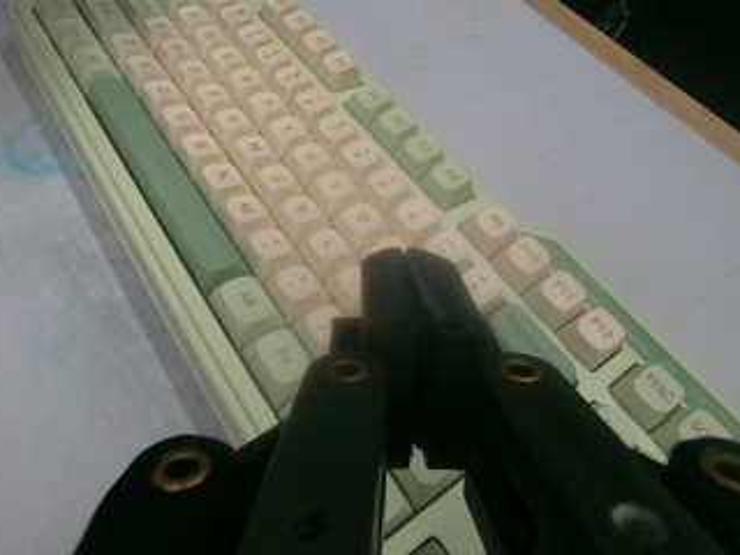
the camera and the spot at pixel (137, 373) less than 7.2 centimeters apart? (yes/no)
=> no
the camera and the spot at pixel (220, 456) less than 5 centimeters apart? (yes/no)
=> no
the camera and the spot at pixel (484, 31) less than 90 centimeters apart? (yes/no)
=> yes
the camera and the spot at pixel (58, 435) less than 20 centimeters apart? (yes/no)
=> yes
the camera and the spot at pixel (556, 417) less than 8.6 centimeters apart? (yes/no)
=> yes
